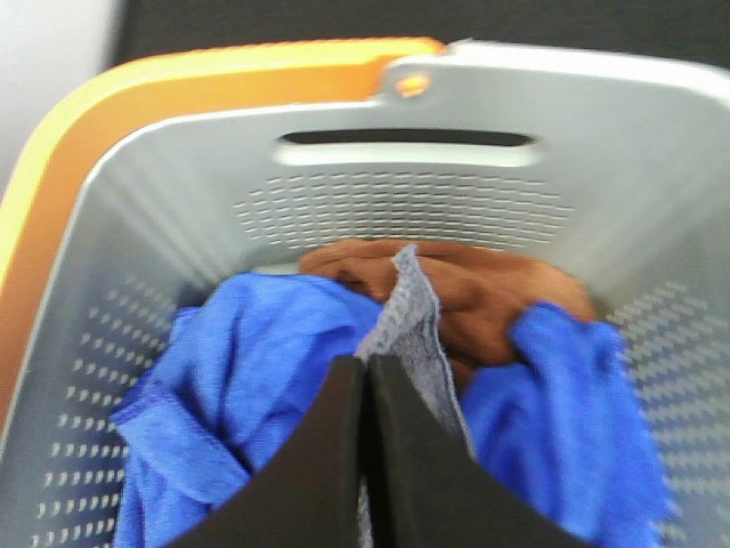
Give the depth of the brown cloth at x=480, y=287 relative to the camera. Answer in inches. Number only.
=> 12.6
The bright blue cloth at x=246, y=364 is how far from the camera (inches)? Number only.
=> 10.6
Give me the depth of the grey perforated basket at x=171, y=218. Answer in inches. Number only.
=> 10.4
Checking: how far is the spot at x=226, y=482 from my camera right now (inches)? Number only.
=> 9.6
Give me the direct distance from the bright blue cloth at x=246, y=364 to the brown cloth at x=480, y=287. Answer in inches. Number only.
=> 5.4
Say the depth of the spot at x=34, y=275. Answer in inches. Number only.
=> 7.4
